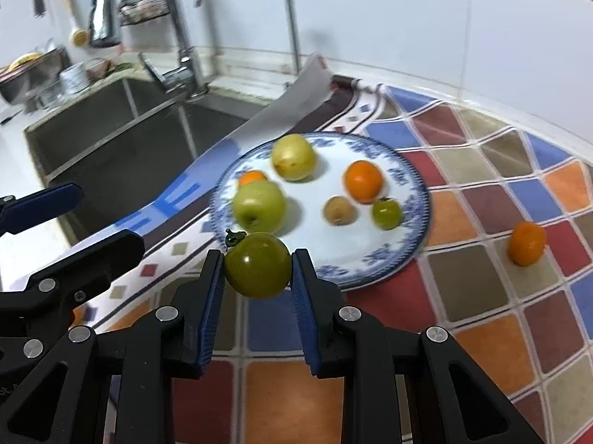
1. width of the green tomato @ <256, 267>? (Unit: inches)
Around 1.0 inches, I'd say.
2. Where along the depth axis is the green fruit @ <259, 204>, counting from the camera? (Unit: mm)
Around 244 millimetres.
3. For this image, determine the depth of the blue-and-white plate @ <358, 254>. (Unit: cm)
22.9 centimetres or so.
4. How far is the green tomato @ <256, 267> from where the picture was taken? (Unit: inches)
Its depth is about 4.2 inches.
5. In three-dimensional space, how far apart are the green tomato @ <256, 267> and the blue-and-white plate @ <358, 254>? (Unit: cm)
About 15.1 centimetres apart.
